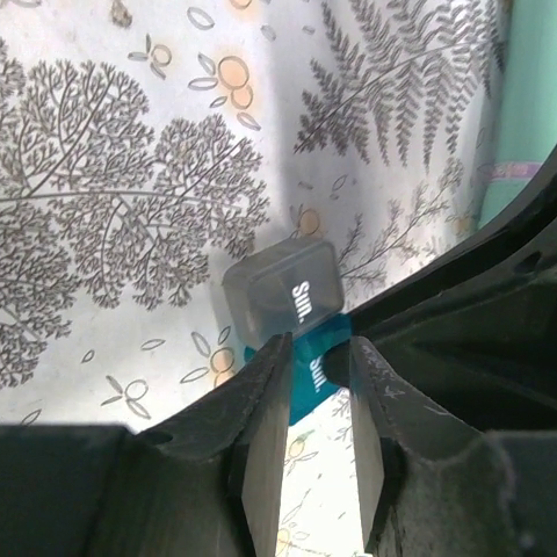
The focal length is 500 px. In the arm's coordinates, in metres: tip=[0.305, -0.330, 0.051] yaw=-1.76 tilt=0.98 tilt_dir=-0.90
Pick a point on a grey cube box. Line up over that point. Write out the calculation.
Grey cube box: at (284, 293)
Going straight down, the gripper lands at: (239, 320)
Gap right in the picture ≈ 0.001 m
Gap up in the picture ≈ 0.014 m
Picture right, in the arm's axes = (cos(yaw), sin(yaw)) = (cos(-1.76), sin(-1.76)) = (-0.188, -0.982)
Picture up, in the arm's axes = (-sin(yaw), cos(yaw)) = (0.982, -0.188)
Move = gap right × picture right + gap up × picture up = 0.001 × (-0.188, -0.982) + 0.014 × (0.982, -0.188) = (0.014, -0.004) m
New position = tip + move = (0.305, -0.330) + (0.014, -0.004) = (0.319, -0.334) m
Length of the move = √(0.014² + (-0.004)²) = 0.015 m
Lined up before the move (within 0.02 m)? 0.015 < 0.02, so yes
